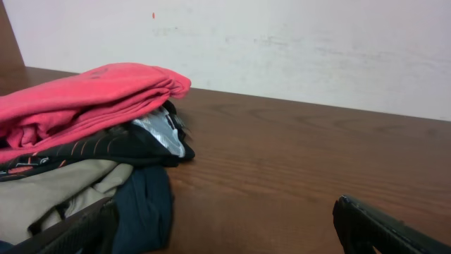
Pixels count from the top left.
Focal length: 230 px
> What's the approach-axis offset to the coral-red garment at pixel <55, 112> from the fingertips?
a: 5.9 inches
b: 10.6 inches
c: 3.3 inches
a
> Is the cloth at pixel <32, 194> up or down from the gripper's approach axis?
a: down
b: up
a
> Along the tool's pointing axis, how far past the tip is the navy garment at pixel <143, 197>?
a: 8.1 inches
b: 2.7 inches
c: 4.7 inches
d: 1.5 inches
c
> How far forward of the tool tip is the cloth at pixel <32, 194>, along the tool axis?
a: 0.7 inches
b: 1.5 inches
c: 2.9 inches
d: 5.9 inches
c
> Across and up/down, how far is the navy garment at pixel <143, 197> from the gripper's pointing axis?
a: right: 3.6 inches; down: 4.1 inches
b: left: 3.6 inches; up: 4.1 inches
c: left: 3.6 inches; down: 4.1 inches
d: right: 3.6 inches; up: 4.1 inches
c
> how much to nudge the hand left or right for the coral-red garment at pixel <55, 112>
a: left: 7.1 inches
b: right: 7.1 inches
a
